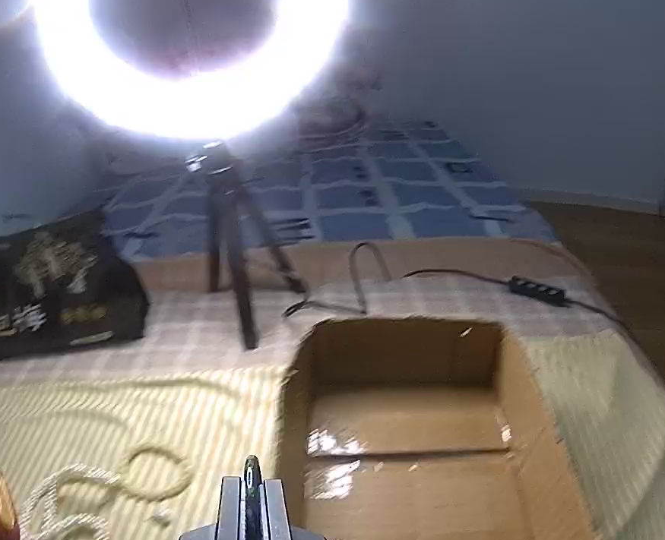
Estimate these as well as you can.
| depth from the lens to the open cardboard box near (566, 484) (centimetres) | 23 |
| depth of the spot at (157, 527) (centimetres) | 27 |
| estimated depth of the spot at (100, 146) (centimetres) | 113 |
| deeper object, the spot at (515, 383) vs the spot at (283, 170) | spot at (283, 170) |
